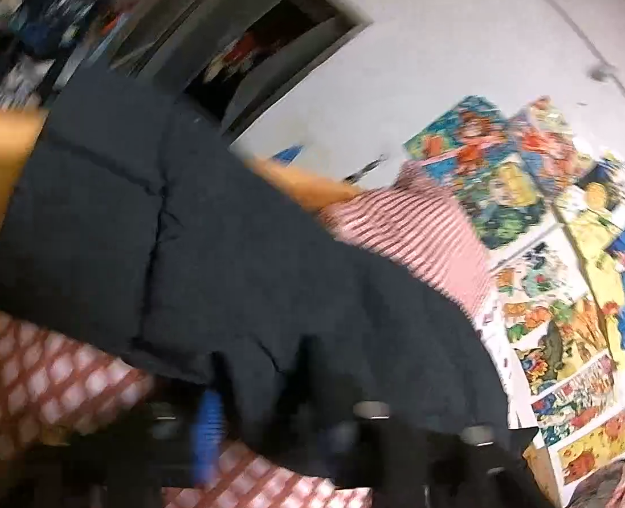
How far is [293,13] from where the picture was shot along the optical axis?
4.379 feet

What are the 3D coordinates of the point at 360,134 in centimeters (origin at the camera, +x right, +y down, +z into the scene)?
(18.3, -43.3, 123.5)

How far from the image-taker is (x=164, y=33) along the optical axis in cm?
148.0

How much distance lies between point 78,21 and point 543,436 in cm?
265.4

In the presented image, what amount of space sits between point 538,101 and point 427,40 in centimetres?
46.5

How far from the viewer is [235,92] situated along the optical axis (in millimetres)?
1315

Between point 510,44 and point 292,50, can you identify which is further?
point 292,50

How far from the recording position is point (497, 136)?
3.471 ft

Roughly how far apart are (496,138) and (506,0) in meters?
0.611

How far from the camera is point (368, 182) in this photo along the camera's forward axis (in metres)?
1.240

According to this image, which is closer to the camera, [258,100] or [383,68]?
[383,68]

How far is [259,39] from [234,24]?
0.189m

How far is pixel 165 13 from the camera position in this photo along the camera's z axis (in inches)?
53.34

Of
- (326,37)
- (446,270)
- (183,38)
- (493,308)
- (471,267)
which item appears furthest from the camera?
(183,38)

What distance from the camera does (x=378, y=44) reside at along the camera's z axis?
3.838 ft

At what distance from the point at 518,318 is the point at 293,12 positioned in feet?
5.117

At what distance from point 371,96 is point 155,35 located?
46.57 inches

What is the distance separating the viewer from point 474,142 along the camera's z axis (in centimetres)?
109.0

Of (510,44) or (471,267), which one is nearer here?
(471,267)

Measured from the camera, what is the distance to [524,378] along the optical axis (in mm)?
1083

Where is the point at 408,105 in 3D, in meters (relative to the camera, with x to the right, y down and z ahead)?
(0.359, -0.528, 1.160)

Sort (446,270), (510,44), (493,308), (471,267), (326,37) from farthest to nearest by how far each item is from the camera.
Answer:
(326,37) → (510,44) → (493,308) → (471,267) → (446,270)

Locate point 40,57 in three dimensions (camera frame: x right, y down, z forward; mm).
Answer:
(-1168, -892, 1028)
